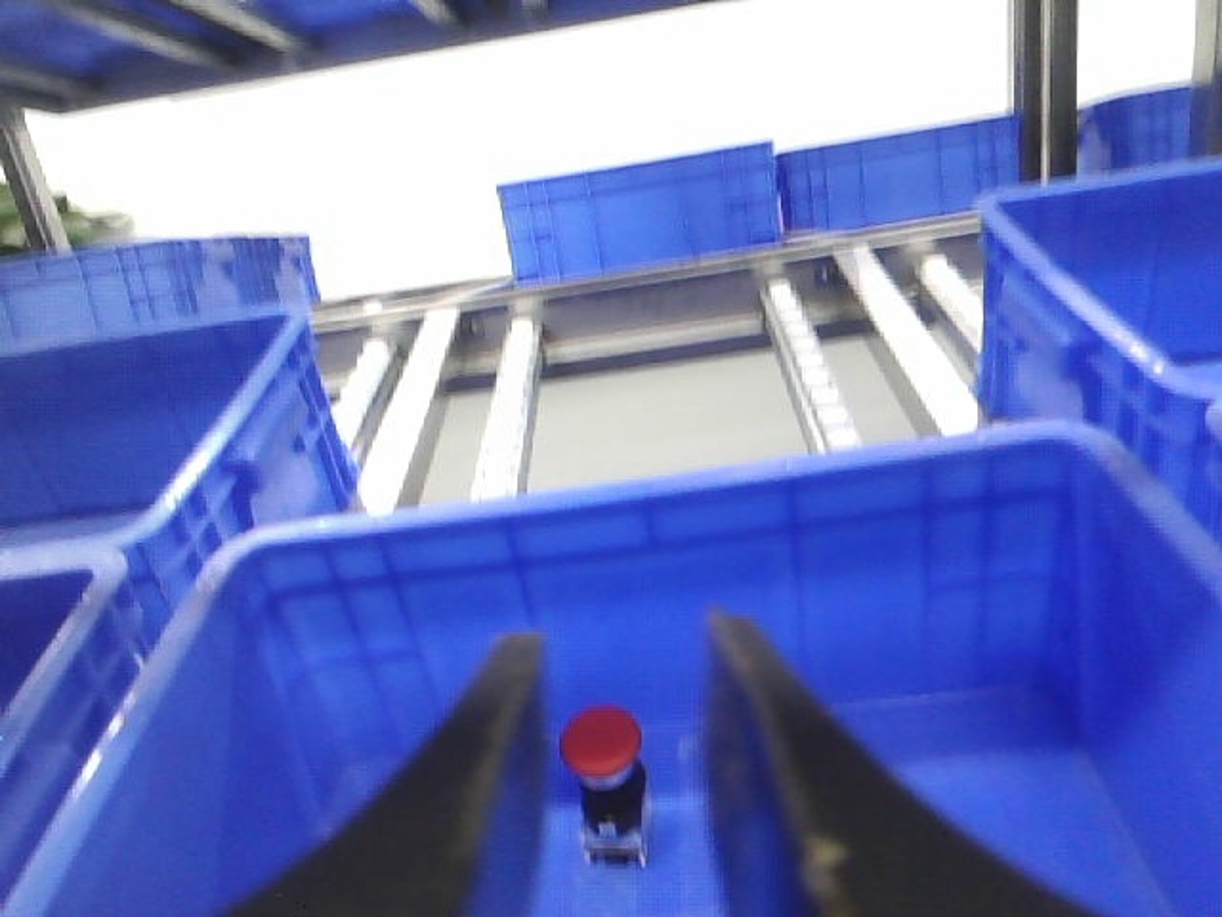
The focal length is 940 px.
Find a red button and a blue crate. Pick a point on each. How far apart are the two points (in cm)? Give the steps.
Red button: pixel (600, 744), depth ≈ 43.9 cm
Blue crate: pixel (684, 209), depth ≈ 146.9 cm
Gap across the image ≈ 51.4 cm
Depth gap = 146.9 - 43.9 = 103.0 cm
Straight-line distance = √(gap across the image² + depth gap²) = √(51.4² + 103.0²) = 115.1 cm
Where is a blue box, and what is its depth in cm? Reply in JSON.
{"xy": [923, 172], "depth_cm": 180.1}
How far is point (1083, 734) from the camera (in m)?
0.476
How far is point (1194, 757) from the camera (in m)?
0.372
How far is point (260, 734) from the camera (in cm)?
46.2
